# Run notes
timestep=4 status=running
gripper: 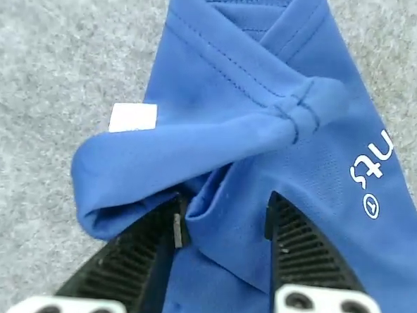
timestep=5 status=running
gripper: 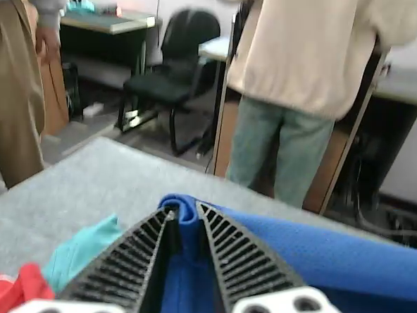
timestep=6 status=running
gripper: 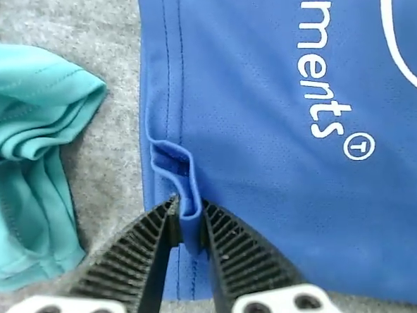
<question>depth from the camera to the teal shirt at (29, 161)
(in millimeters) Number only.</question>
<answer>149</answer>
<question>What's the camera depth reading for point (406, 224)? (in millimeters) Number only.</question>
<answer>142</answer>
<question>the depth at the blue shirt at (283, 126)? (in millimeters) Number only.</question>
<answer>145</answer>
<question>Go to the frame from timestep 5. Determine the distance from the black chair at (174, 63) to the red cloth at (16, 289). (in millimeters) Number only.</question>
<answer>2003</answer>
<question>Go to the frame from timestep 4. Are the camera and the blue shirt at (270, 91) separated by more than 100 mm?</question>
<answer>yep</answer>
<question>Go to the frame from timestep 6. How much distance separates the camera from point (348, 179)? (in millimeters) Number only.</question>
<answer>145</answer>
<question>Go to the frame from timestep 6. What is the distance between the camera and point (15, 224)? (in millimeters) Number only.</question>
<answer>140</answer>
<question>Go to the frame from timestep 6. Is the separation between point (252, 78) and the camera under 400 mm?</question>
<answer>yep</answer>
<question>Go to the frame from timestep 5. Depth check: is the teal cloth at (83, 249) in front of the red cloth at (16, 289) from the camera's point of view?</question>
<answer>nope</answer>
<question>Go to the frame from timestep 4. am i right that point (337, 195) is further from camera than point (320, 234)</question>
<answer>yep</answer>
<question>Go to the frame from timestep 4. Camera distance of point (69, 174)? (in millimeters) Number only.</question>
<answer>145</answer>
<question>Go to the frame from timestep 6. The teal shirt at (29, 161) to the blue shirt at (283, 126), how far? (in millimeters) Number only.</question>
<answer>118</answer>
